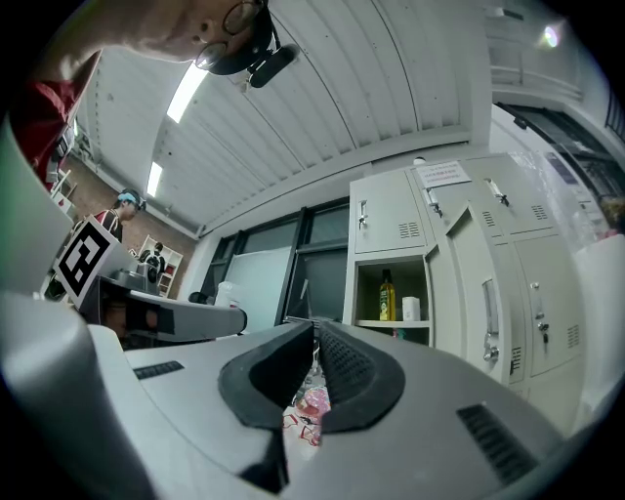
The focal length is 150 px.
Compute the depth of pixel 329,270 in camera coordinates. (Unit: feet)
5.3

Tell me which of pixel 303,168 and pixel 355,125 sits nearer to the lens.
pixel 355,125

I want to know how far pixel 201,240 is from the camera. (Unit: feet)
11.8

